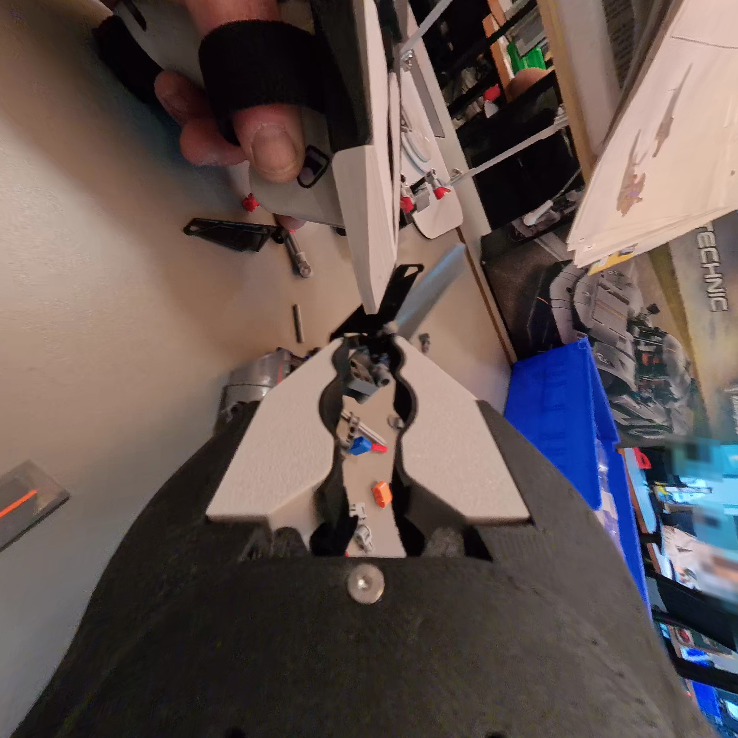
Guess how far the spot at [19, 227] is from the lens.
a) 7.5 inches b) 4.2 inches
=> b
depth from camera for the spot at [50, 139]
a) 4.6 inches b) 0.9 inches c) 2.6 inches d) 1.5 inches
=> a
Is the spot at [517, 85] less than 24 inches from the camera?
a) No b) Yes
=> a
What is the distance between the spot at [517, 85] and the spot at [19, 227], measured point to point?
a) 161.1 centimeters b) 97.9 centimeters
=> a
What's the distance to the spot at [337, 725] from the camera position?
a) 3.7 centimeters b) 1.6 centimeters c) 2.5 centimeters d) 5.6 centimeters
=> a
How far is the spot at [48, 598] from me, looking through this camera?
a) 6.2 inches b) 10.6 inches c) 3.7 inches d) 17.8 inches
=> c
